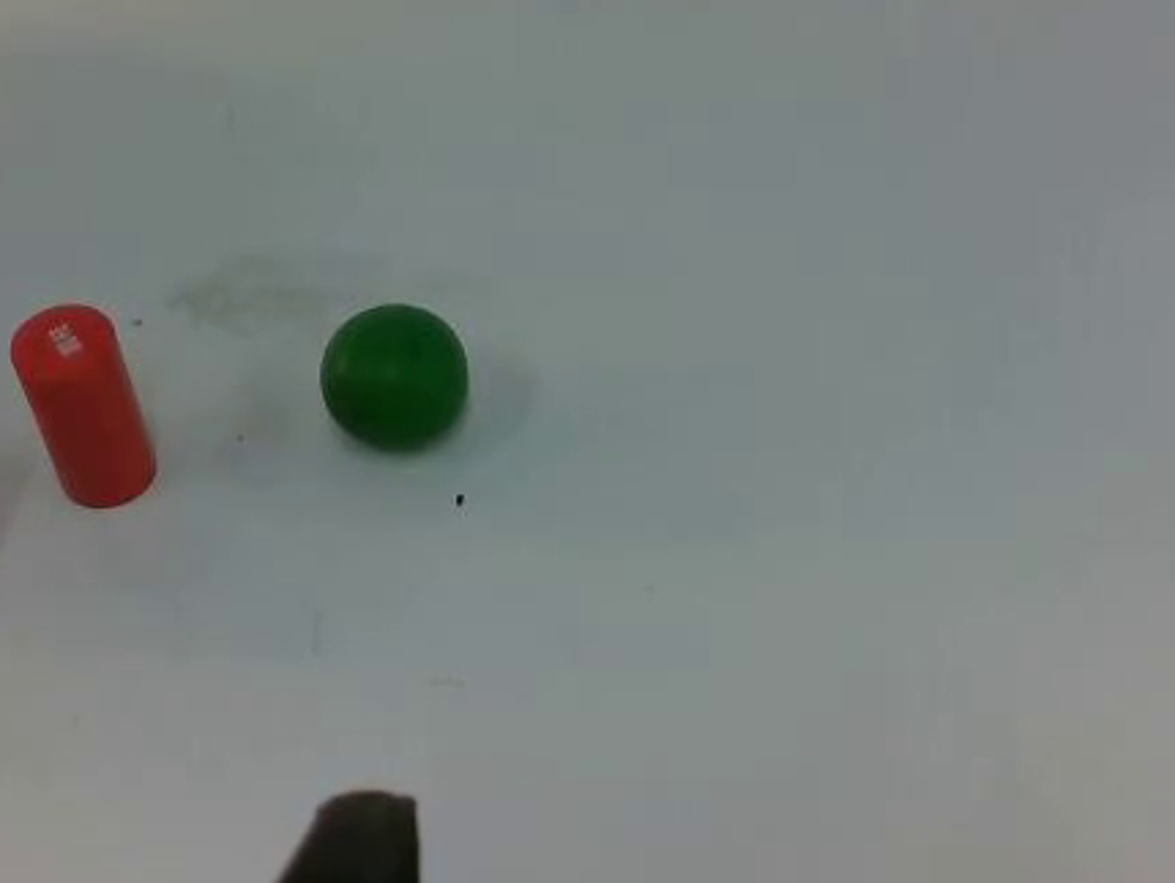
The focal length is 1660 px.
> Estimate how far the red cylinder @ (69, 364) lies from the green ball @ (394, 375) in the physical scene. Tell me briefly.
92 mm
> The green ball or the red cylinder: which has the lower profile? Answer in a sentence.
It's the green ball.
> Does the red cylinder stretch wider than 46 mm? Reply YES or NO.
NO
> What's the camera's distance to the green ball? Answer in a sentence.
That's 488 mm.
